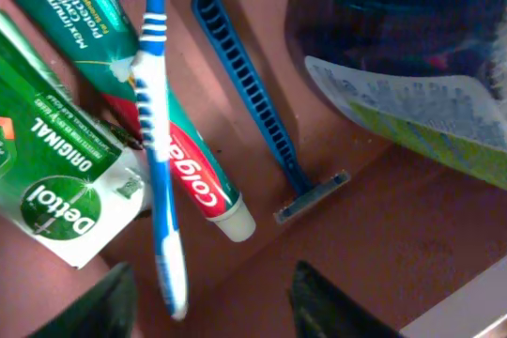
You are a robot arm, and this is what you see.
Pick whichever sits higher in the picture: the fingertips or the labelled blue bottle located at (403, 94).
The labelled blue bottle located at (403, 94) is higher in the picture.

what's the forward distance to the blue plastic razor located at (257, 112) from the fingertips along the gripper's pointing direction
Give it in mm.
73 mm along the approach axis.

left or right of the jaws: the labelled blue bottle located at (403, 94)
Hmm, right.

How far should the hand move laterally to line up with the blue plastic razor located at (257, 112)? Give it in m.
About 0.021 m to the right.

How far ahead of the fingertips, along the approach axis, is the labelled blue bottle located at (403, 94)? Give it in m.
0.014 m.

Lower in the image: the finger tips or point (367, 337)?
Point (367, 337) is lower in the image.

